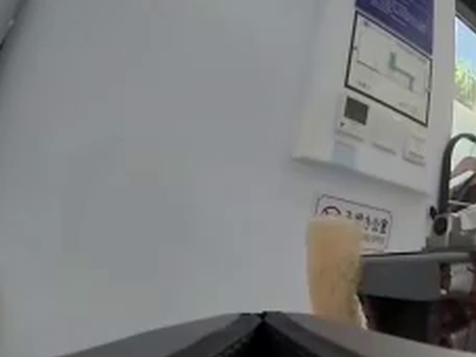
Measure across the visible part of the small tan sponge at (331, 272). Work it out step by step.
Real span ≈ 3.9 cm
Edge pixels: (307, 273), (359, 271)
Apparent span = sqrt((359 - 307)^2 + (273 - 271)^2) = 52 px
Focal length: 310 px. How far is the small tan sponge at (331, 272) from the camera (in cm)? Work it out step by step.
Distance = focal length * real span / apparent span = 310 * 3.9 / 52 = 23.2 cm
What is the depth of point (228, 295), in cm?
59.7
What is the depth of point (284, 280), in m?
0.653
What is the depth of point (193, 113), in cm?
58.5
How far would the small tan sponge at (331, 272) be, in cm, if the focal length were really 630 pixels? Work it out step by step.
Distance = focal length * real span / apparent span = 630 * 3.9 / 52 = 47.2 cm
